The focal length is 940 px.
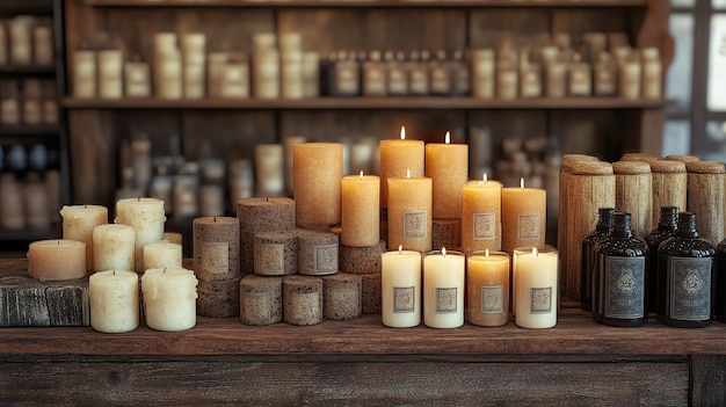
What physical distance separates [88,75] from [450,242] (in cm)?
199

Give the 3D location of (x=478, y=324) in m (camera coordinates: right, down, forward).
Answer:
(0.18, 0.19, 1.48)

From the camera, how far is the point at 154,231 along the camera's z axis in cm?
163

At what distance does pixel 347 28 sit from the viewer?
3438 millimetres

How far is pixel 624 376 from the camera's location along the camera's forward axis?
1.45 m

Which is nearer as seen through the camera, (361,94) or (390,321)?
(390,321)

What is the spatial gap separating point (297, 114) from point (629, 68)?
1.19m

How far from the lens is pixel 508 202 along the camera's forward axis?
5.15 feet

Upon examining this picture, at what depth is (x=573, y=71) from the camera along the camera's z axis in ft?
10.7

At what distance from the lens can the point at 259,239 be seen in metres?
1.51

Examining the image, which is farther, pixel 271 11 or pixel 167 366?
pixel 271 11

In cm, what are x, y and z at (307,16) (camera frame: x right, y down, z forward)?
(-20, -68, 343)

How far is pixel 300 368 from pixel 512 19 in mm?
2301

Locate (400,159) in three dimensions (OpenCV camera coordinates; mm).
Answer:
(66, -77, 1641)

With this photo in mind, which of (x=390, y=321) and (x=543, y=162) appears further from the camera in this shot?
(x=543, y=162)

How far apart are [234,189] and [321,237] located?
1853 millimetres

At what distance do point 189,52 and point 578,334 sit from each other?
213cm

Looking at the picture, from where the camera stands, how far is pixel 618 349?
4.66ft

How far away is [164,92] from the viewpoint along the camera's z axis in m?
3.23

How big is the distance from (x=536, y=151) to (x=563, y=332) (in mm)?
2066

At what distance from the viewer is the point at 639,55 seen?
10.7 ft
